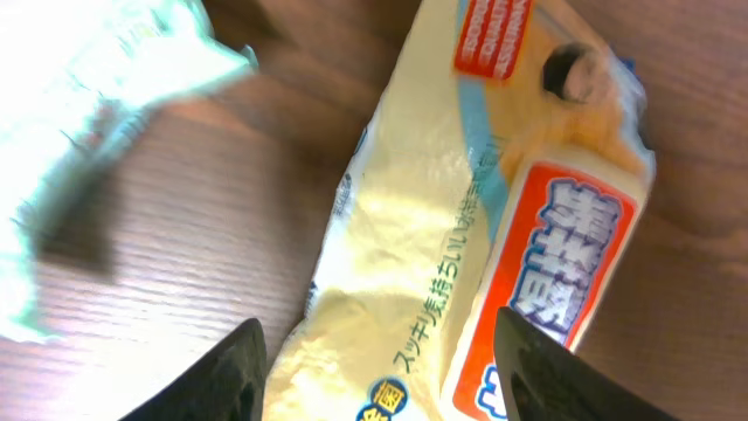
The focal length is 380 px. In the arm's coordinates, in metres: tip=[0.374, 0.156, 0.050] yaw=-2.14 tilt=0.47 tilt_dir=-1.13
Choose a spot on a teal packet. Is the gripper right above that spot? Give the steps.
Teal packet: pixel (133, 57)
Where the gripper would land: (339, 301)
Gap right in the image ~ -0.057 m
Gap up in the image ~ 0.073 m
Image right, in the arm's axes = (cos(yaw), sin(yaw)) = (cos(-2.14), sin(-2.14)) = (-0.539, -0.842)
Image up, in the arm's axes = (-sin(yaw), cos(yaw)) = (0.842, -0.539)
Move = gap right * image right + gap up * image up = -0.057 * (-0.539, -0.842) + 0.073 * (0.842, -0.539) = (0.092, 0.009) m
New position = tip + move = (0.374, 0.156) + (0.092, 0.009) = (0.466, 0.165) m
Distance to move = sqrt(0.092**2 + 0.009**2) = 0.092 m
Lined up (within 0.02 m)? 0.092 >= 0.02, so no
